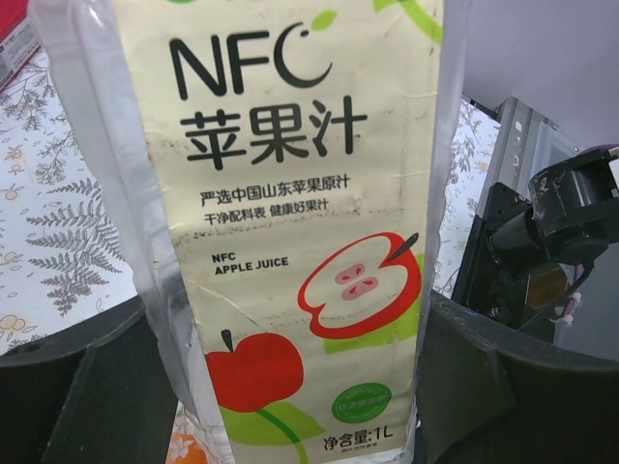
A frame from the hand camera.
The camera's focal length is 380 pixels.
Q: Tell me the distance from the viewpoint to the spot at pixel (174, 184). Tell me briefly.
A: Estimated at 67 mm.
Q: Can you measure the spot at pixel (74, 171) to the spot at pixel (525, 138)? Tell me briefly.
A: Straight line: 599 mm.
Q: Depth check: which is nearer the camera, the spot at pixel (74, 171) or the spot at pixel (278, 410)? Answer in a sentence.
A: The spot at pixel (278, 410) is closer to the camera.
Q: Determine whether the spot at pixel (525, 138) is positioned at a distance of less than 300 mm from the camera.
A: no
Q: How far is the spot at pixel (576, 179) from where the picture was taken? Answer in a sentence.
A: Its depth is about 332 mm.
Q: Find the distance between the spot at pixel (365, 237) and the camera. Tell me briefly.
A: 77 mm.
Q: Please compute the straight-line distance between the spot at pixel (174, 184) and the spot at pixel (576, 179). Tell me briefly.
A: 378 mm
